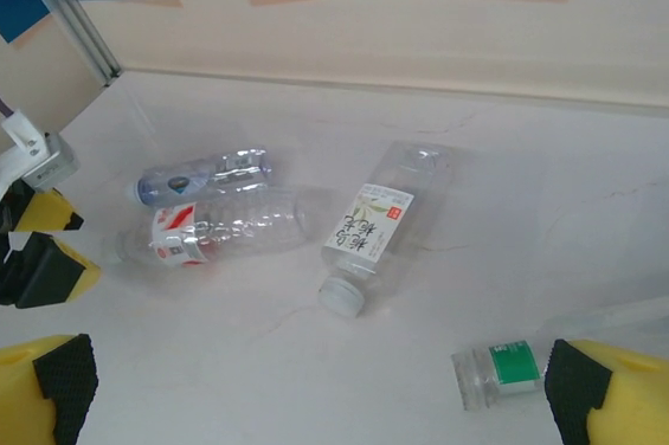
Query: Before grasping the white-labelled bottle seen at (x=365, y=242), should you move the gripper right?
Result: Yes.
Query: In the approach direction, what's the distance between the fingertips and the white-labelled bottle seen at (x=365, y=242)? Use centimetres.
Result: Approximately 28.7 cm.
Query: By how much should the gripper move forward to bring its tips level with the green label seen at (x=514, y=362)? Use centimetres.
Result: Approximately 16.7 cm.
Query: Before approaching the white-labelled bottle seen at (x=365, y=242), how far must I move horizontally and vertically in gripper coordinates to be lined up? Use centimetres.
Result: Right by 4.2 cm, down by 15.5 cm.
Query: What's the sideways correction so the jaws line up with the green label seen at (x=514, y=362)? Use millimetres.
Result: Right by 136 mm.
